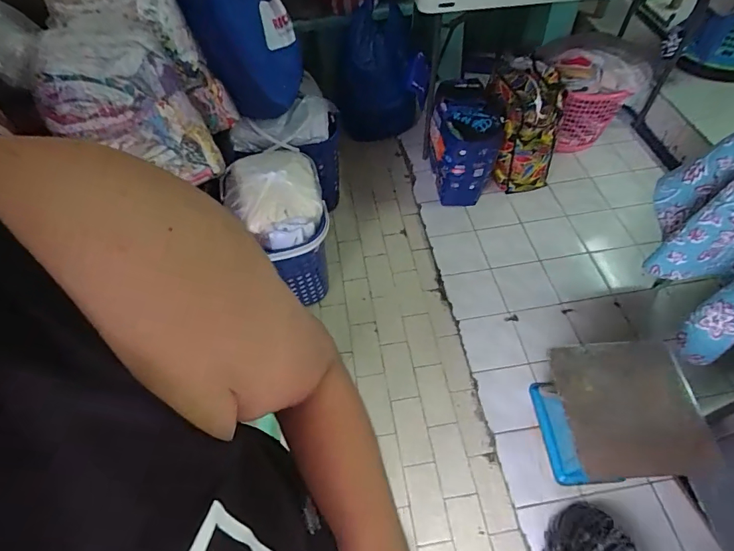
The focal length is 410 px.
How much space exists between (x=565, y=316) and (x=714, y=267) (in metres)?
0.427

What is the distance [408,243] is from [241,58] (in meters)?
0.893

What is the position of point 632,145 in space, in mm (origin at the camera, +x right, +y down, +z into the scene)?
(1207, -592, 1877)

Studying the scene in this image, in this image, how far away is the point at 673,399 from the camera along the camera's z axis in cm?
96.8

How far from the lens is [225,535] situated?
183 millimetres

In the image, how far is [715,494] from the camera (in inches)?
40.67

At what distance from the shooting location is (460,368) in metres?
1.355

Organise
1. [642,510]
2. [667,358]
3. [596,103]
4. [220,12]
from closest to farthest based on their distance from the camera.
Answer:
1. [667,358]
2. [642,510]
3. [220,12]
4. [596,103]

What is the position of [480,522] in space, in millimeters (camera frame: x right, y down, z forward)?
(307, 669, 1122)

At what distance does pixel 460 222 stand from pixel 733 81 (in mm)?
1386

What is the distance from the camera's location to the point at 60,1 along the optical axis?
3.658ft

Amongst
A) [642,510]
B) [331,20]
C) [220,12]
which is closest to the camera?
[642,510]

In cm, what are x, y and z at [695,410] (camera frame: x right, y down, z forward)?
(75.5, 31.0, 94.9)

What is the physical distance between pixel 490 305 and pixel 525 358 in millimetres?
215

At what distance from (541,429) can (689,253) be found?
657 mm

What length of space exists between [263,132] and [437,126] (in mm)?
662

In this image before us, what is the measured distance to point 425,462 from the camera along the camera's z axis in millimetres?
1207

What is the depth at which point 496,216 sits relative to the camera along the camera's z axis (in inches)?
65.71

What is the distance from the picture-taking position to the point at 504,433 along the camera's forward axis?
1.228m

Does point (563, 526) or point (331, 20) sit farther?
point (331, 20)

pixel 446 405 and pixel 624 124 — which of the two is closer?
pixel 446 405

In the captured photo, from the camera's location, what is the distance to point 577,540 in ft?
3.392

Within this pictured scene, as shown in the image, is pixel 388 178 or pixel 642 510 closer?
pixel 642 510
